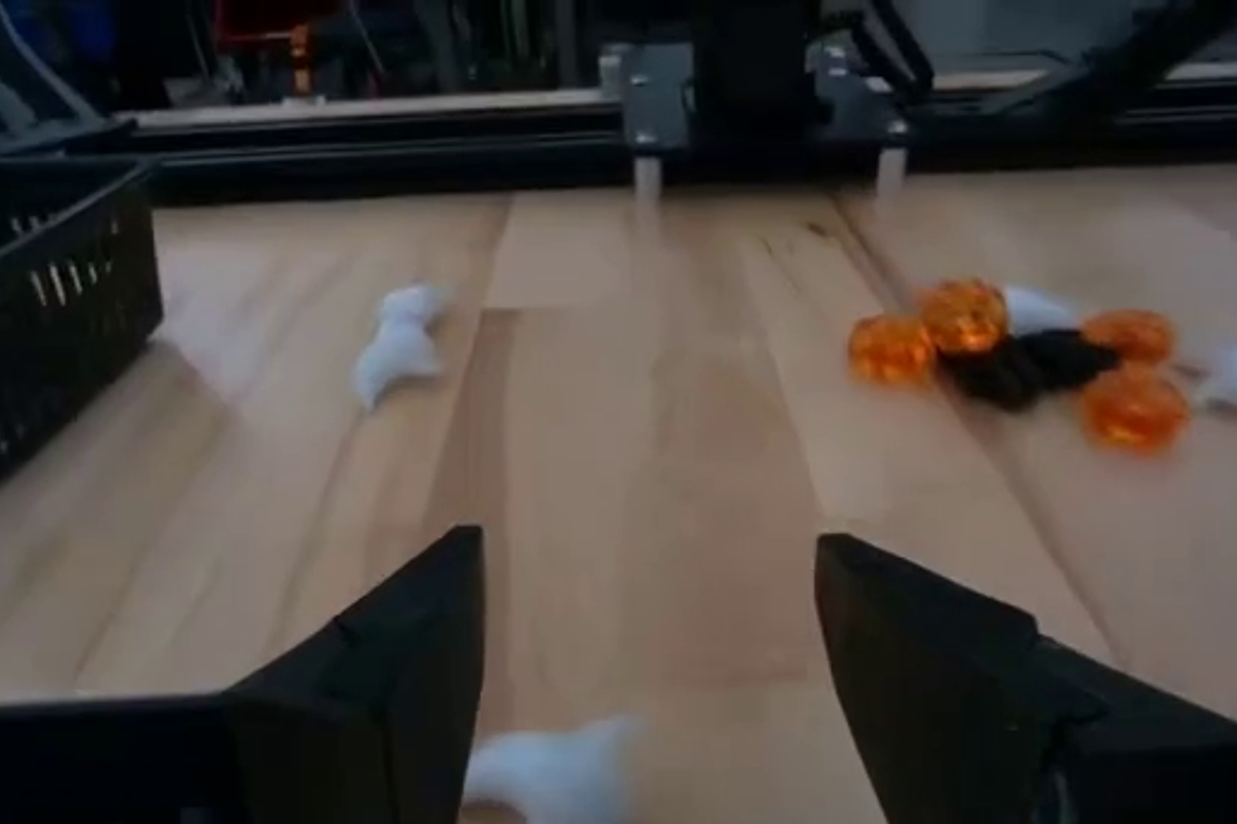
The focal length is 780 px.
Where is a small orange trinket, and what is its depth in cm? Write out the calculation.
Position in the image: (889, 339)
Endpoints: (849, 349), (933, 349)
Apparent span = 933 − 849 = 84 px
True span ≈ 2.3 cm
Depth = focal length × true span ÷ apparent span = 780 × 2.3 ÷ 84 = 21.4 cm
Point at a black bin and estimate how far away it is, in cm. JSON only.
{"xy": [3, 284], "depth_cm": 18.8}
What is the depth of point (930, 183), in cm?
34.5
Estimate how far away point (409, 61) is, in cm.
254.9
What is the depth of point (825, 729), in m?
0.14
